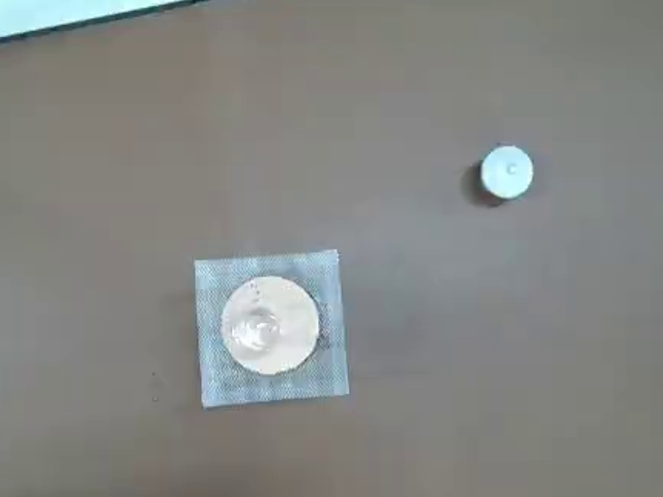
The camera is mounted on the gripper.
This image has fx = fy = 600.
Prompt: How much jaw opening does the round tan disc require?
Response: 8.2cm

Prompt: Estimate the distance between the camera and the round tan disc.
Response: 50.5cm

